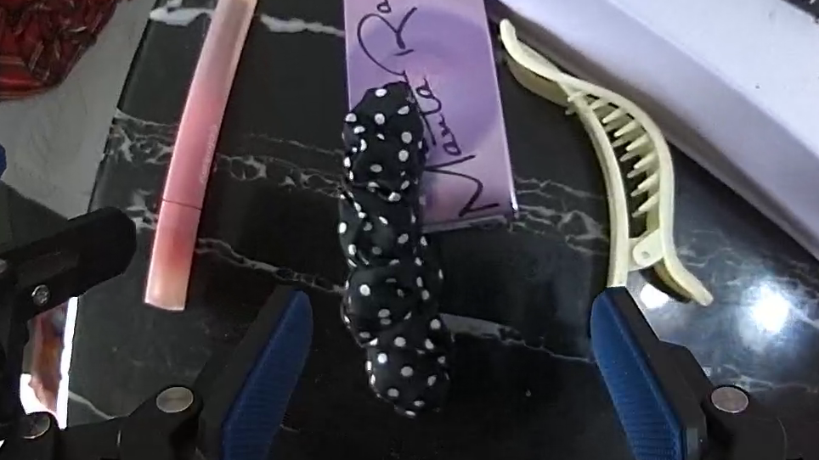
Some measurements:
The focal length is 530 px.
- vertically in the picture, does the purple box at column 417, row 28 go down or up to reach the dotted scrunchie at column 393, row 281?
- down
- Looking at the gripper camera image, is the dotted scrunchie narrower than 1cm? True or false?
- false
